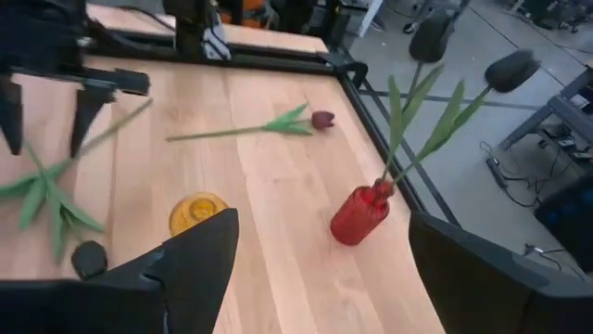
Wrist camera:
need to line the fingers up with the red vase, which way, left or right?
right
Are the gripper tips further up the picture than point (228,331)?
yes
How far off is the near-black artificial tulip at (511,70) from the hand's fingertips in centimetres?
about 29 cm
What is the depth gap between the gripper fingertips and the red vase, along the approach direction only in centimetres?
about 27 cm
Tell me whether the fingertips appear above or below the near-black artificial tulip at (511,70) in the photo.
below
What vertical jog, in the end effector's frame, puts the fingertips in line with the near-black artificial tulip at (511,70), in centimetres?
up by 4 cm
